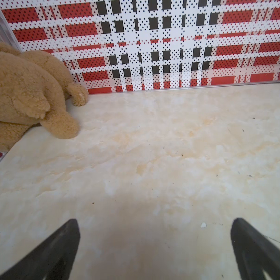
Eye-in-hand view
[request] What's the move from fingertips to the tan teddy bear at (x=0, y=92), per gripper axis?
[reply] left by 21.6 cm, up by 4.2 cm, forward by 16.5 cm
